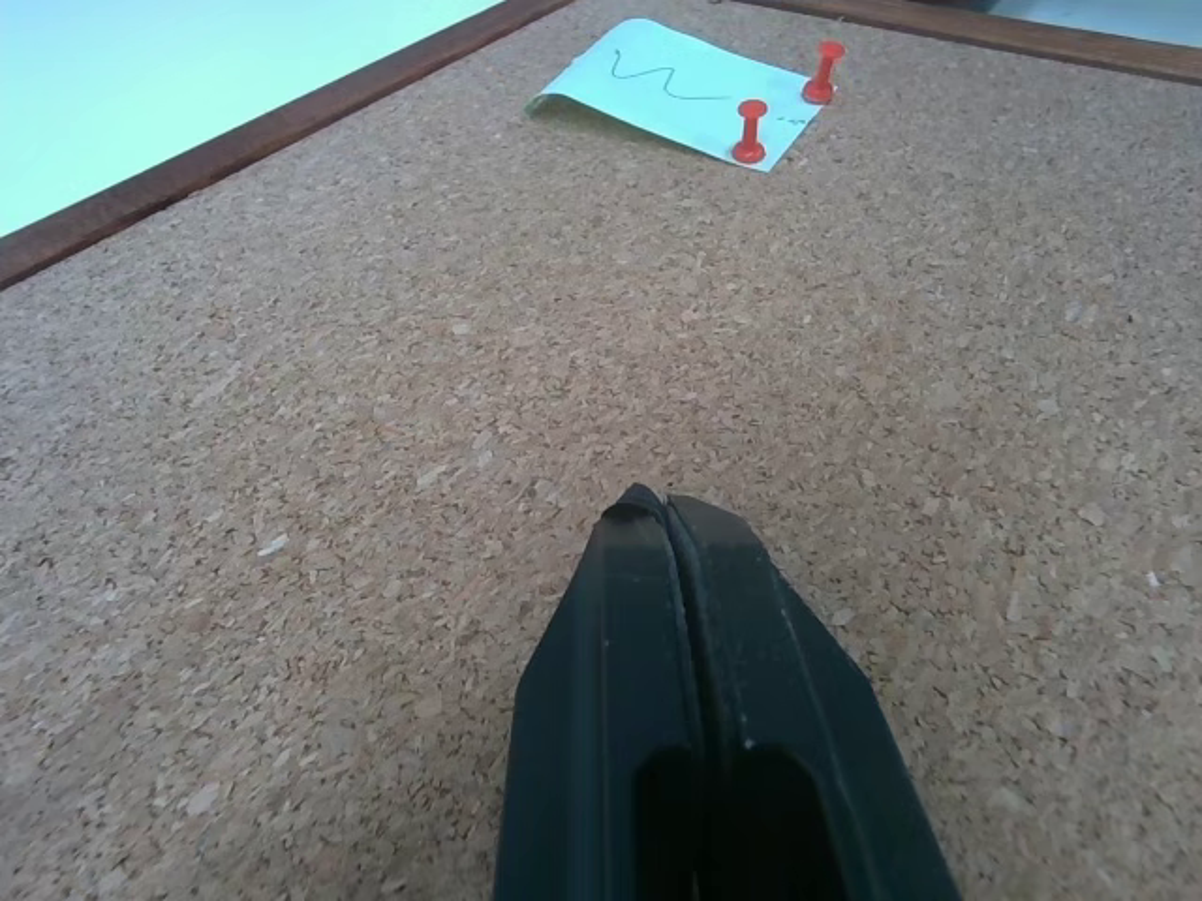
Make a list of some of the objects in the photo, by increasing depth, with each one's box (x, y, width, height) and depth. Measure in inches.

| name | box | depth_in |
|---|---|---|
| cork board | [0, 0, 1202, 899] | 4.8 |
| red push pin | [732, 99, 36, 66] | 6.9 |
| red push pin | [802, 41, 43, 64] | 7.6 |
| light blue paper note | [530, 19, 291, 154] | 7.7 |

